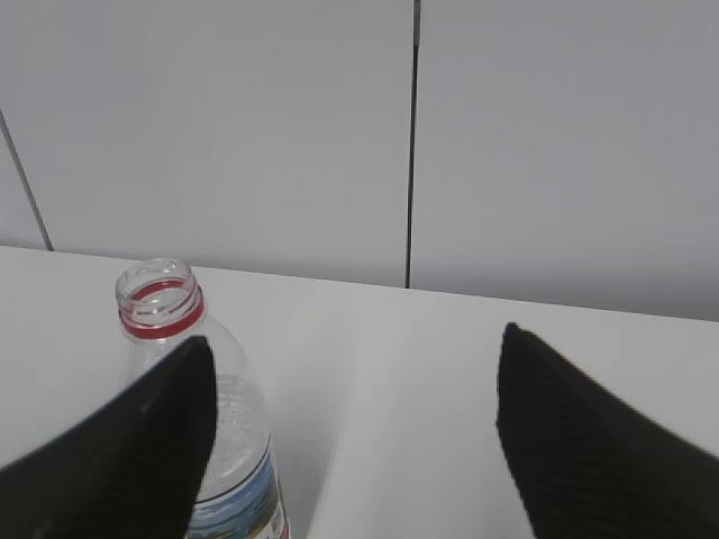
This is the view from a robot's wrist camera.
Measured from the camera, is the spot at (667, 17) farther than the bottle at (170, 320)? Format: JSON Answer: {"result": true}
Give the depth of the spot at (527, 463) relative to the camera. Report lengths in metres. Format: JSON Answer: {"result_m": 0.104}
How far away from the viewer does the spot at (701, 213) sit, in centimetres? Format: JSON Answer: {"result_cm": 47.9}
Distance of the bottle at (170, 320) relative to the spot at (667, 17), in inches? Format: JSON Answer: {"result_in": 15.3}
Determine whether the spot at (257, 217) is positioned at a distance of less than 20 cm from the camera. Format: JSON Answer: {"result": false}
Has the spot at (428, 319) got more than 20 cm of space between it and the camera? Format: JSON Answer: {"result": true}
